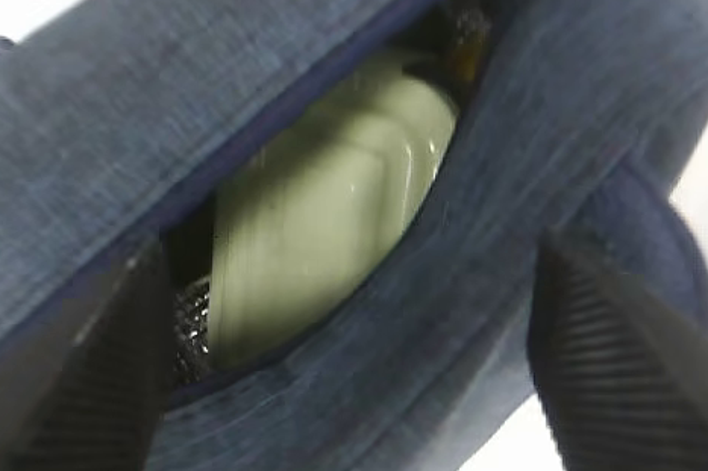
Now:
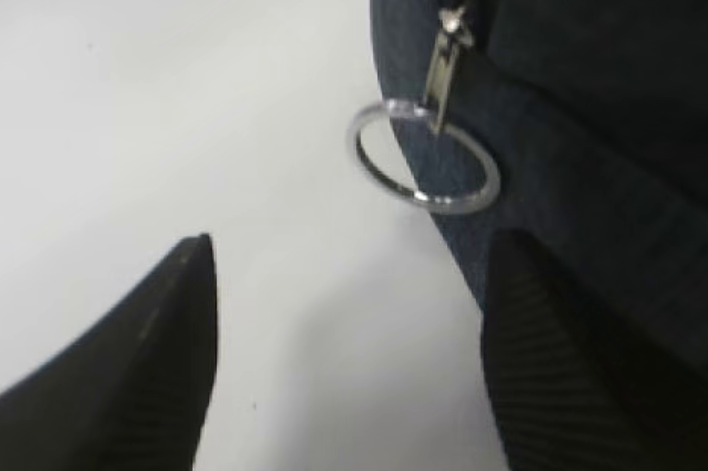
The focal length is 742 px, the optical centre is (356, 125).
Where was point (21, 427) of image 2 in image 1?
on the gripper
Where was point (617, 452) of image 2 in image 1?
on the gripper
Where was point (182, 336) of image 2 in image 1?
on the gripper
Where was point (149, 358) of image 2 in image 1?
on the gripper
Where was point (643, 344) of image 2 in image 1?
on the gripper
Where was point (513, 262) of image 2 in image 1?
on the gripper
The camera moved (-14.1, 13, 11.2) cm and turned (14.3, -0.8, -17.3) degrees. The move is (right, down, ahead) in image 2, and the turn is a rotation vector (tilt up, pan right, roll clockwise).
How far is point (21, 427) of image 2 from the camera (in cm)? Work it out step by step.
In image 1: it moves with the camera, so can't triangulate
Depth: about 6.9 cm
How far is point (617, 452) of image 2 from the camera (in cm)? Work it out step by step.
In image 1: it moves with the camera, so can't triangulate
Depth: about 6.9 cm
